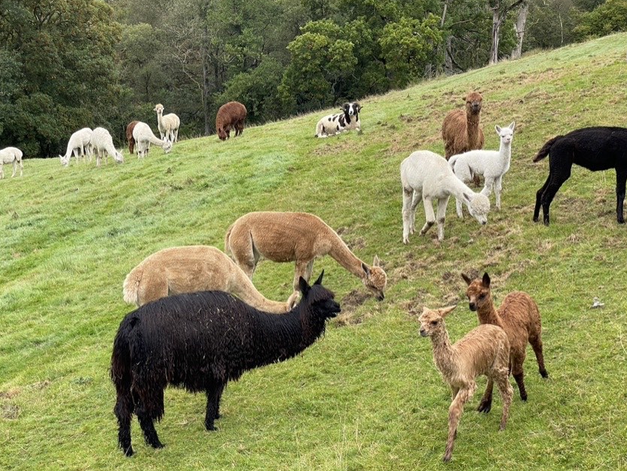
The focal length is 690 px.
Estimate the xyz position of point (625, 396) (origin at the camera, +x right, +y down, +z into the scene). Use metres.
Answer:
(2.85, 1.47, 6.21)

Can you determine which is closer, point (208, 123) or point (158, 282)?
point (158, 282)

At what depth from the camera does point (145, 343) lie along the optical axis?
7142mm

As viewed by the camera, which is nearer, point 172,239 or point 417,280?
point 417,280

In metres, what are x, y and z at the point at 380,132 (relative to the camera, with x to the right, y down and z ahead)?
(2.03, -3.13, 20.91)

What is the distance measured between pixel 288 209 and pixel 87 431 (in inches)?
339

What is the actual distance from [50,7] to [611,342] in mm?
40183

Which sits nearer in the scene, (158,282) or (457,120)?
(158,282)

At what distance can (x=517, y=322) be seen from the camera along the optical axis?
6.58 metres

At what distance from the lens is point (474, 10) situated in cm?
4300

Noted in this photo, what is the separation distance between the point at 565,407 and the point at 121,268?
10724 mm

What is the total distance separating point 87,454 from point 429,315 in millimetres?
4224

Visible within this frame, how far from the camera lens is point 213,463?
6724 mm

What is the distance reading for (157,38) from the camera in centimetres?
4828

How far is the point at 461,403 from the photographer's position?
5847 mm

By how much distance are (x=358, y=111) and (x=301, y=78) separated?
57.2ft

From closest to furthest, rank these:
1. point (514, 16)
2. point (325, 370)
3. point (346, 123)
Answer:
point (325, 370)
point (346, 123)
point (514, 16)

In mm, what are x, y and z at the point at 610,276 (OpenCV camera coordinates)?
(3901, 545, 8967)

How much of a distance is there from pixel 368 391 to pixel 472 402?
52.4 inches

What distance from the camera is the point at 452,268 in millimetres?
10731

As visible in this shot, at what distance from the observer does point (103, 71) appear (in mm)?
41856

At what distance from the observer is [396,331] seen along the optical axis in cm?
914

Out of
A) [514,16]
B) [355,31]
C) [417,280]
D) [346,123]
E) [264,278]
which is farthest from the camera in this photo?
[514,16]
